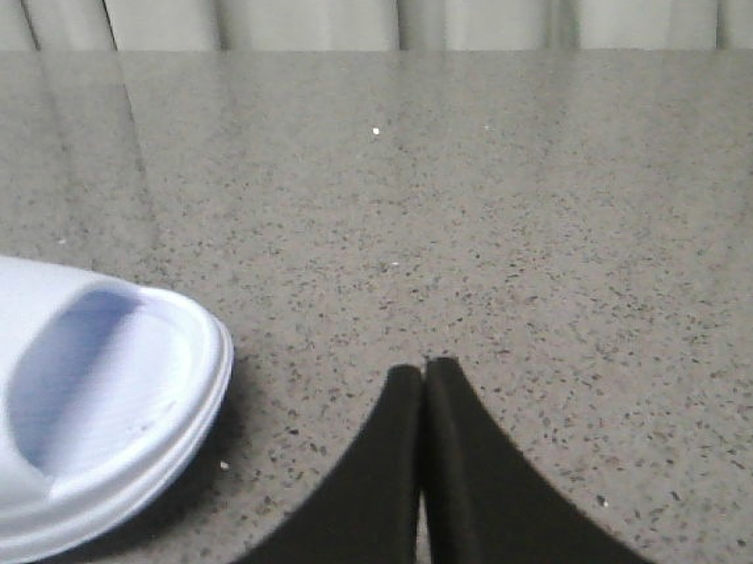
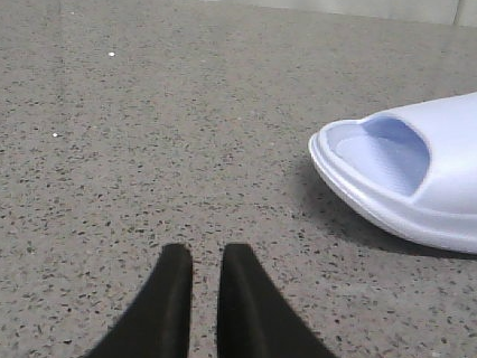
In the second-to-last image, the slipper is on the left.
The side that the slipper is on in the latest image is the right.
